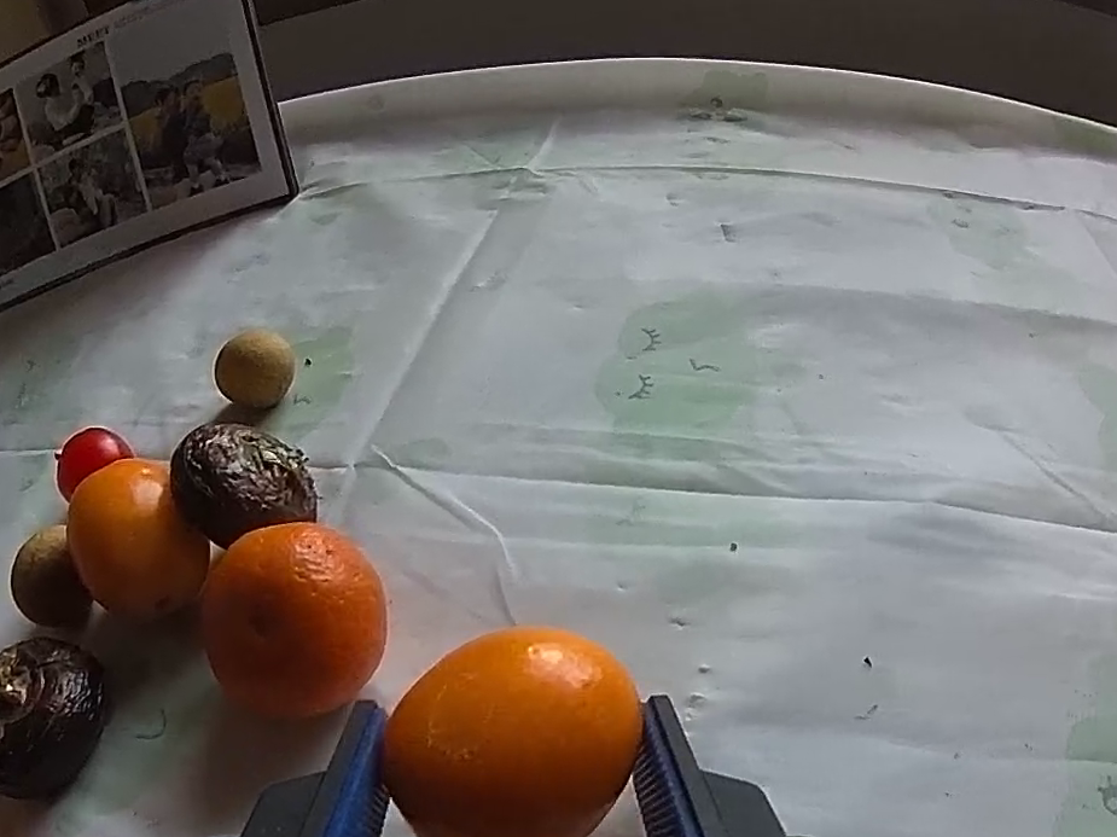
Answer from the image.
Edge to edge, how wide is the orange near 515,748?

It measures about 4.0cm.

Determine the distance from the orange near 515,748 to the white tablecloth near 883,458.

Close to 12.6cm.

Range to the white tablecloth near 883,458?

17.0cm, roughly.

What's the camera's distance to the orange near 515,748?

Roughly 9.9cm.

